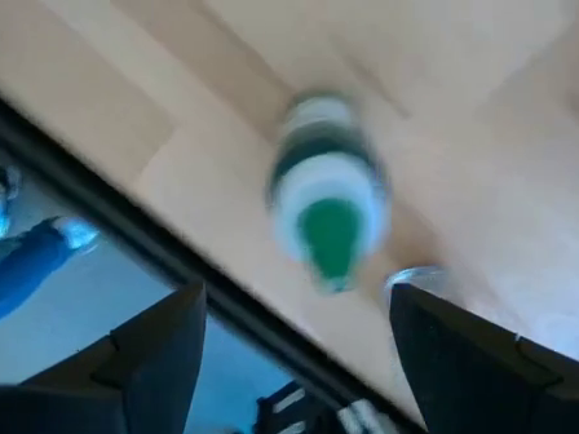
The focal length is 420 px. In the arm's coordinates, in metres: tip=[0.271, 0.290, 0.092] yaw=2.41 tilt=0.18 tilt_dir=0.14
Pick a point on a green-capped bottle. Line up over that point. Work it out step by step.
Green-capped bottle: at (323, 206)
Spot straight below the gripper: (311, 165)
Error right in the picture ≈ 0.004 m
Error up in the picture ≈ 0.024 m (measured parallel to the ground, though from here the point appears below the landing spot)
Picture right, in the arm's axes = (cos(yaw), sin(yaw)) = (cos(2.41), sin(2.41)) = (-0.744, 0.668)
Picture up, in the arm's axes = (-sin(yaw), cos(yaw)) = (-0.668, -0.744)
Move = error right × picture right + error up × picture up = 0.004 × (-0.744, 0.668) + 0.024 × (-0.668, -0.744) = (-0.019, -0.015) m
Target = tip + move = (0.271, 0.290) + (-0.019, -0.015) = (0.252, 0.275) m
Distance to move = √((-0.019)² + (-0.015)²) = 0.024 m
Lined up already (within 0.02 m)? 0.024 ≥ 0.02, so no
